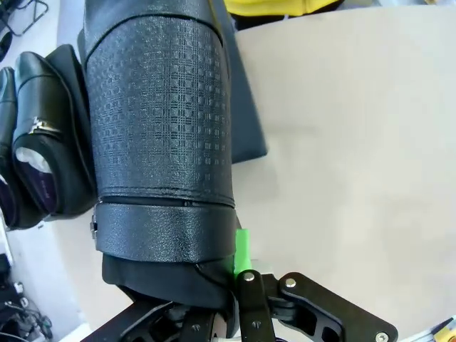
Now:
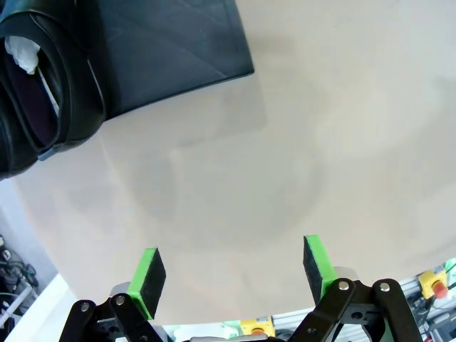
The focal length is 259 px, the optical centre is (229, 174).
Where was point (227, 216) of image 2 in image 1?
hidden
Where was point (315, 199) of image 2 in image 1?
[324, 261]
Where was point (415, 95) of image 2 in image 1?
[409, 162]
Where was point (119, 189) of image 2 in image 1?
hidden
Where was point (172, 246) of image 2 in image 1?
hidden
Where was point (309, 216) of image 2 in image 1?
[319, 277]
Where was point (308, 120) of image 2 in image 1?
[315, 193]
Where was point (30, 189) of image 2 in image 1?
[70, 239]
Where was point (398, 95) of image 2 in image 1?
[394, 165]
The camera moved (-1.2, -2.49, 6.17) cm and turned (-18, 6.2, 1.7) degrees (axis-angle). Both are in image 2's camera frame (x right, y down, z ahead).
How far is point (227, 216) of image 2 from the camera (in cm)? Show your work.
Same point in image 1: hidden, so can't triangulate
Depth: about 35.3 cm
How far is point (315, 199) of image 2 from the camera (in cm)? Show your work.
Same point in image 1: (324, 261)
Lens distortion: too large to triangulate
Depth: about 33.5 cm
